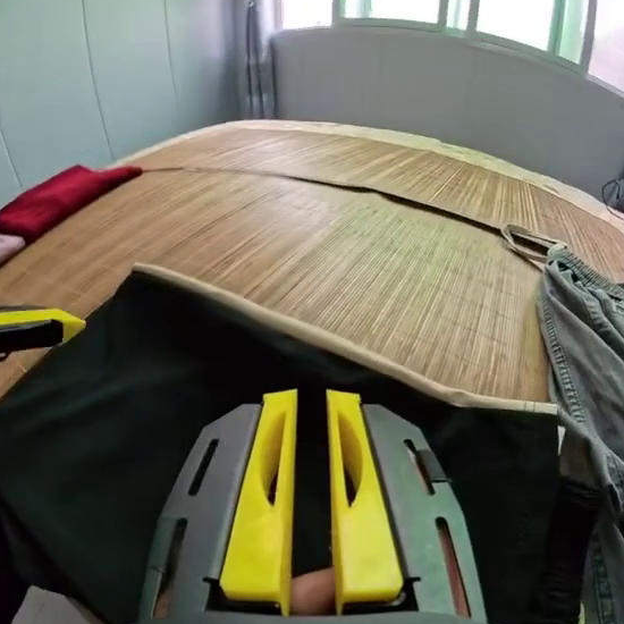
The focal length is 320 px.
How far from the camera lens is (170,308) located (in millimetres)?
324

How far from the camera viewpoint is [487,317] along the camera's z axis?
371mm

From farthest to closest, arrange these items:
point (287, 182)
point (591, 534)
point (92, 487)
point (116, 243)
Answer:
point (287, 182) → point (116, 243) → point (92, 487) → point (591, 534)

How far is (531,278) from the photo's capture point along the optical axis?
0.45m

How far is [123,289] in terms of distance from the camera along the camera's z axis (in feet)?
1.23

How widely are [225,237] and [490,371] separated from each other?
42.9cm

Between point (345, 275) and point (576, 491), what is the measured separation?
351 mm

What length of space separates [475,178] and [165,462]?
1.03 metres

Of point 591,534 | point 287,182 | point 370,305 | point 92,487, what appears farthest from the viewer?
point 287,182

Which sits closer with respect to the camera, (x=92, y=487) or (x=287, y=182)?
(x=92, y=487)

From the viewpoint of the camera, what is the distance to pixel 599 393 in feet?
0.68

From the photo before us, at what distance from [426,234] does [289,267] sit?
25.5 cm

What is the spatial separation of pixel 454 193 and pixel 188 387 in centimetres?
72.6

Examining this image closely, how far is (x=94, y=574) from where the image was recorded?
12.8cm

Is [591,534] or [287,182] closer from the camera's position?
[591,534]

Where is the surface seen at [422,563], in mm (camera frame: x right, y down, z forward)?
(24, 51, 49)

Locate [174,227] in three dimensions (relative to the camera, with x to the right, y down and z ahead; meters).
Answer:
(-0.248, -0.166, 0.560)

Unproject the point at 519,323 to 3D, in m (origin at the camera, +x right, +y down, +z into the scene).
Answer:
(0.266, 0.000, 0.363)

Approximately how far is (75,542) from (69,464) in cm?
7.4

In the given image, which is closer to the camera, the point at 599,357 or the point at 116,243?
the point at 599,357

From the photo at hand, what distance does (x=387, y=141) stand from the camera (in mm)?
1177

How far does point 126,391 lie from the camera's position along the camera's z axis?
0.856 feet

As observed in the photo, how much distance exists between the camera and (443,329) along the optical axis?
347mm
